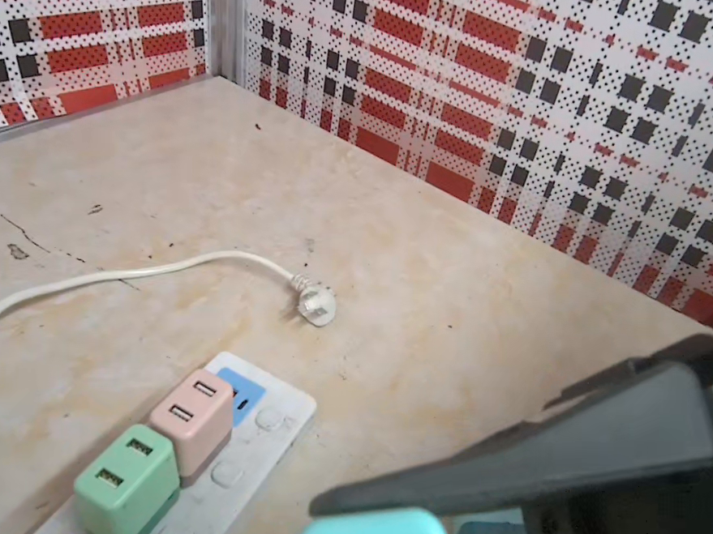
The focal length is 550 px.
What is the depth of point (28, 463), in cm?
32.1
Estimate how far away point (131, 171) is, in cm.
54.9
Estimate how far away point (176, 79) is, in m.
0.747
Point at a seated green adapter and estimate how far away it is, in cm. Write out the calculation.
Pixel: (126, 489)
Edge pixels: (98, 456), (159, 518)
Size in pixels = √((159 − 98)² + (518 − 456)²) = 87 px
Physical size ≈ 4.2 cm
Distance = focal length × physical size ÷ size in pixels = 550 × 4.2 ÷ 87 = 26.6 cm
